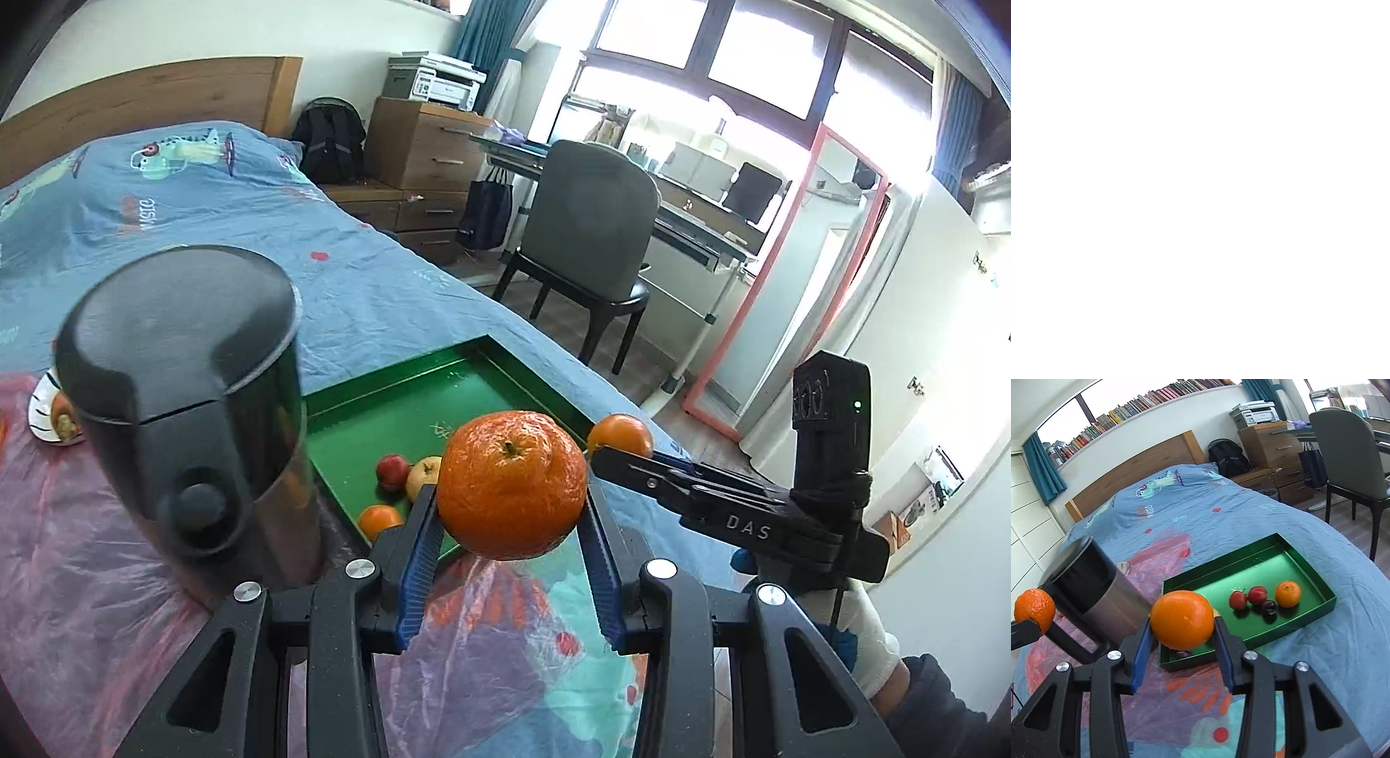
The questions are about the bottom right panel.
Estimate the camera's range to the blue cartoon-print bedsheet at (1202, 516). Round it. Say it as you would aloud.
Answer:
seventy-five centimetres
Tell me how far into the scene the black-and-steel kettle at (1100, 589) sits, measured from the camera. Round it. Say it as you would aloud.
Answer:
twenty-four centimetres
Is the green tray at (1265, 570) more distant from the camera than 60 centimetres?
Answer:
no
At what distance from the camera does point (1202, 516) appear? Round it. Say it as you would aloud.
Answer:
seventy-five centimetres
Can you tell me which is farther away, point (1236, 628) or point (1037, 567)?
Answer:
point (1037, 567)
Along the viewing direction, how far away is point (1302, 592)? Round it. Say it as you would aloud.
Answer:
twenty-eight centimetres
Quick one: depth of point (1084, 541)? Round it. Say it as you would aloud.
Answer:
twenty-three centimetres
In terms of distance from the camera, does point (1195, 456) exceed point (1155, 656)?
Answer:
yes
